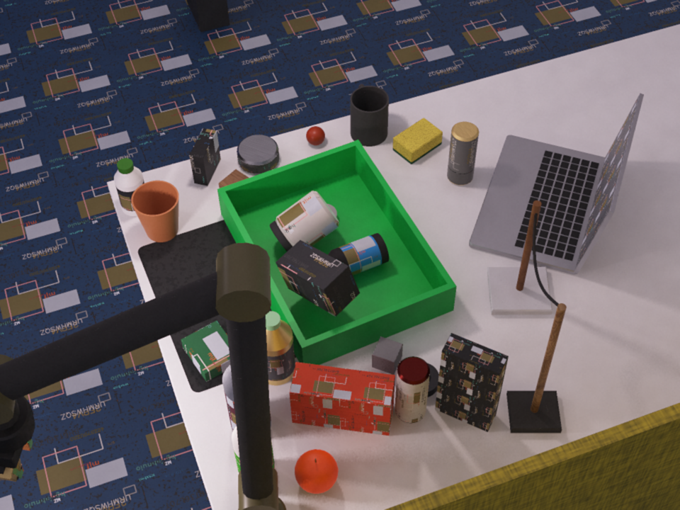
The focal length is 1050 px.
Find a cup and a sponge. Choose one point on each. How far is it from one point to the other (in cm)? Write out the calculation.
Cup: pixel (157, 203), depth ≈ 203.5 cm
Sponge: pixel (417, 141), depth ≈ 213.5 cm
Difference across the image ≈ 52.7 cm
Depth difference = 213.5 - 203.5 = 10.0 cm
Total distance = sqrt(difference across the image^2 + depth difference^2) = sqrt(52.7^2 + 10.0^2) = 53.6 cm
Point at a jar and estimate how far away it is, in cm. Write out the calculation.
Position in the image: (304, 222)
Edge pixels: (280, 241), (328, 206)
Apparent size = sqrt((328 - 280)^2 + (241 - 206)^2) = 59 px
Real size ≈ 11.0 cm
Distance from the camera = focal length * real size / apparent size = 1050 * 11.0 / 59 = 195.8 cm
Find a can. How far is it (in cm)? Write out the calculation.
Position in the image: (411, 389)
Edge pixels: (396, 388), (427, 390)
Apparent size = sqrt((427 - 396)^2 + (390 - 388)^2) = 31 px
Real size ≈ 5.0 cm
Distance from the camera = focal length * real size / apparent size = 1050 * 5.0 / 31 = 169.4 cm
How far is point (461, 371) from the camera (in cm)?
166.7
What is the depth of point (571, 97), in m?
2.261
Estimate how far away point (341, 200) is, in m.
2.084
